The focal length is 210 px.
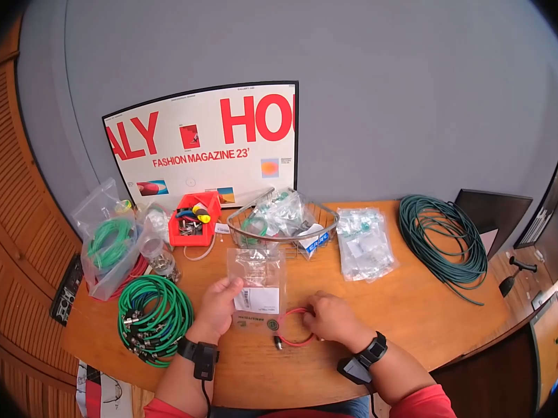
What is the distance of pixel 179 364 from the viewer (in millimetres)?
272

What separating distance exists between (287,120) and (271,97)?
0.252ft

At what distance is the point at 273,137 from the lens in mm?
561

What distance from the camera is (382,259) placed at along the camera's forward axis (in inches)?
19.91

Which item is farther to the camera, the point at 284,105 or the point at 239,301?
the point at 284,105

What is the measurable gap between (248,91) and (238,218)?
1.147ft

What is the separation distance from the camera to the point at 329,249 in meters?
0.568

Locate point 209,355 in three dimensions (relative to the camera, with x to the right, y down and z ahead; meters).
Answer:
(-0.110, 0.230, 0.265)

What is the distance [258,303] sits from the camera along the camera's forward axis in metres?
0.375

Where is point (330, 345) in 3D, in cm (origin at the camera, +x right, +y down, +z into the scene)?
(10.9, 29.1, 37.9)

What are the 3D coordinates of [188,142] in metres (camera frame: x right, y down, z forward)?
(-0.260, -0.190, 0.553)

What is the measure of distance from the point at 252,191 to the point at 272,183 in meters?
0.068

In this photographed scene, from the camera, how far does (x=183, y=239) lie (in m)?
0.550

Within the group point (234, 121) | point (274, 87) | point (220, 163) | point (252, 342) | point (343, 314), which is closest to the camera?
point (343, 314)

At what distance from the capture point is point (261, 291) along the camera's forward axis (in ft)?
1.252

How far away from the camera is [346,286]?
18.91 inches

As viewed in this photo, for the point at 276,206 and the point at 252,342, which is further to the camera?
the point at 276,206

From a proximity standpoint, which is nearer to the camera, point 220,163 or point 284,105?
point 284,105

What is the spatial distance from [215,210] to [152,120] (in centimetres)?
33.4

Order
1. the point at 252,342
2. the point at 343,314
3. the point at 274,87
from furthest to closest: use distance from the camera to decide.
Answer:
the point at 274,87 → the point at 252,342 → the point at 343,314

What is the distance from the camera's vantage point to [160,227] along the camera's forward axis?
58.1cm

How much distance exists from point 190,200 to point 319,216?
414 mm

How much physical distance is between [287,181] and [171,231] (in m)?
0.377
